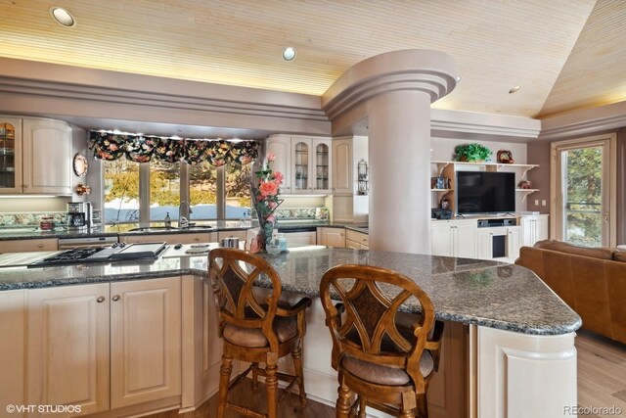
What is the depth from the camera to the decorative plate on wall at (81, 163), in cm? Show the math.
Edge pixels: (80, 153), (80, 177)
Actual size across the line of sight ≈ 34.2 cm
Apparent size = 177 - 153 = 24 px
Focal length ≈ 290 px
Distance from the camera = focal length * actual size / apparent size = 290 * 34.2 / 24 = 413.2 cm
